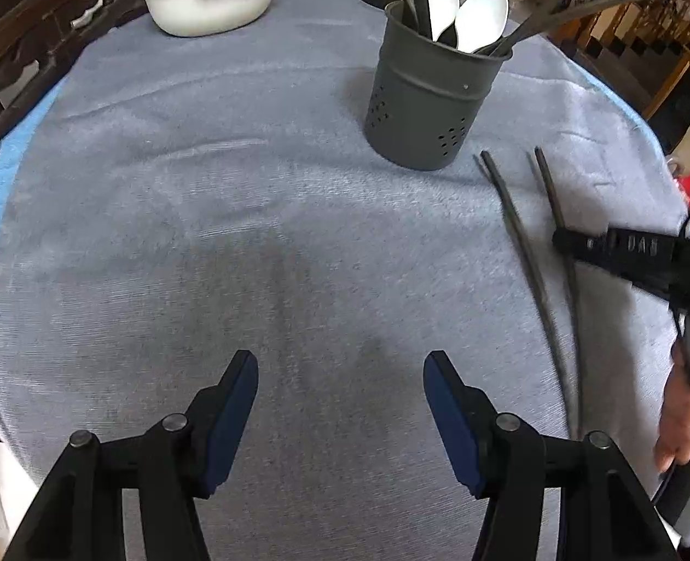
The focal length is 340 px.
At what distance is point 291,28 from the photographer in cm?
30.1

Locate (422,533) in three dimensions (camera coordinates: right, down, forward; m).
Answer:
(0.041, 0.131, 0.134)

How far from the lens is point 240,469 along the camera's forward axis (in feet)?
0.455

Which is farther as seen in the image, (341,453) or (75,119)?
(75,119)

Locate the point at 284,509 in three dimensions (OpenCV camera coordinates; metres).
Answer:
(-0.028, 0.111, 0.133)

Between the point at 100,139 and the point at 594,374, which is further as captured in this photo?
the point at 100,139

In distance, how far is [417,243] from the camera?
0.655ft

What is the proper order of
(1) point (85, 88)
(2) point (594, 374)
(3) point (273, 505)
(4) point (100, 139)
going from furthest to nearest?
(1) point (85, 88), (4) point (100, 139), (2) point (594, 374), (3) point (273, 505)

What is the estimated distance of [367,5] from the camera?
360mm

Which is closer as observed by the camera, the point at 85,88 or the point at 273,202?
the point at 273,202

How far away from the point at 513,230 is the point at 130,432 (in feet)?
0.881

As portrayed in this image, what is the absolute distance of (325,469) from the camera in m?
0.144

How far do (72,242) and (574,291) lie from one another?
0.350 m

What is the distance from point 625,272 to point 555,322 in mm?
61

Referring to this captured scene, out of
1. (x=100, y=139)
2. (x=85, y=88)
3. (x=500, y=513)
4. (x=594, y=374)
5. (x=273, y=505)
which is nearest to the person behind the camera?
(x=500, y=513)

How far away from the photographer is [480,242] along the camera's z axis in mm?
206

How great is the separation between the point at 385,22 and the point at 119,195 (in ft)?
1.228

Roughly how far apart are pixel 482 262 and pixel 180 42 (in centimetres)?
38.1

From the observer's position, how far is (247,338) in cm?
16.5

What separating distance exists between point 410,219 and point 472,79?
0.312ft

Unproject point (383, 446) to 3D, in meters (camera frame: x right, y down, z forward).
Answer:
(0.020, 0.083, 0.152)

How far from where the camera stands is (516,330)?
185 mm

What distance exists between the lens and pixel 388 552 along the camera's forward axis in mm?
129
